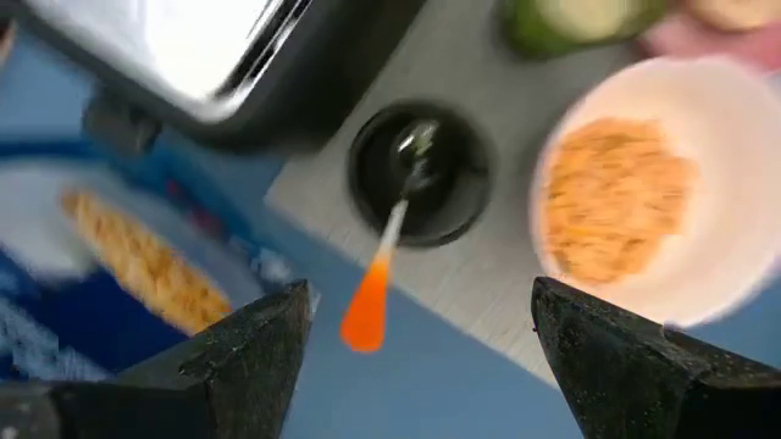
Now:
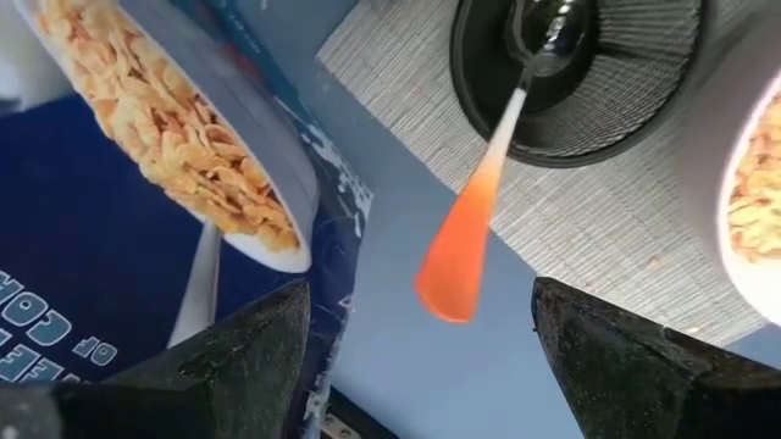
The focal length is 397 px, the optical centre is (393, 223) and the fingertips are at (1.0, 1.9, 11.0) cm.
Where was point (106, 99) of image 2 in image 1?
[120, 265]
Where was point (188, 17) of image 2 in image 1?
[163, 198]
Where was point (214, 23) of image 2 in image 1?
[182, 196]
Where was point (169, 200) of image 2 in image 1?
[164, 324]
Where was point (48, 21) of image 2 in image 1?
[86, 230]
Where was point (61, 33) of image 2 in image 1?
[92, 233]
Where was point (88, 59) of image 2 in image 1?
[107, 244]
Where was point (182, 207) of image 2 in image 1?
[172, 327]
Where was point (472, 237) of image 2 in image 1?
[376, 294]
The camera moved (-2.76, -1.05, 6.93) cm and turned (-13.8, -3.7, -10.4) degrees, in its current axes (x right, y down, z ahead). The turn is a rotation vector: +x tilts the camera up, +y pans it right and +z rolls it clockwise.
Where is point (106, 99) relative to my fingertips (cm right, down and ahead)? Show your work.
Match in image 1: (120, 265)
Lens distortion: small
Corrected for the turn = (120, 265) rotated by (13.8, 3.7, 10.4) degrees = (157, 123)
Shift in x = 157 − 106 = 51 px
Pixels from centre = 157 − 393 = -236 px
Depth = (focal length × move right − pixels from centre × move ahead) ÷ shift = (397 × (-2.76) − (-236) × 6.93) ÷ 51 = (-1095.72 − (-1635.48)) ÷ 51 = 539.76 ÷ 51 = 10.6 cm
Right of the camera ≈ -7.8 cm
Down from the camera ≈ -3.4 cm
Offset = (right, down, depth) − fingertips = (-7.8, -3.4, 10.6) − (1.0, 1.9, 11.0) = (-8.8, -5.3, -0.4) cm
Would the fingertips close on that exact spot? no
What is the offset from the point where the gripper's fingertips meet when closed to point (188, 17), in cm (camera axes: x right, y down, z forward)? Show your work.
Match in image 1: (163, 198)
Lens distortion: small
Corrected for the turn = (163, 198) rotated by (13.8, 3.7, 10.4) degrees = (201, 61)
Shift in y = 61 − 17 = 44 px
Pixels from centre = 61 − 223 = -162 px
Depth = (focal length × move down − pixels from centre × move ahead) ÷ shift = (397 × (-1.05) − (-162) × 6.93) ÷ 44 = (-416.85 − (-1122.66)) ÷ 44 = 705.81 ÷ 44 = 16.0 cm
Right of the camera ≈ -8.4 cm
Down from the camera ≈ -8.4 cm
Offset = (right, down, depth) − fingertips = (-8.4, -8.4, 16.0) − (1.0, 1.9, 11.0) = (-9.4, -10.3, 5.0) cm
Would the fingertips close on that exact spot? no
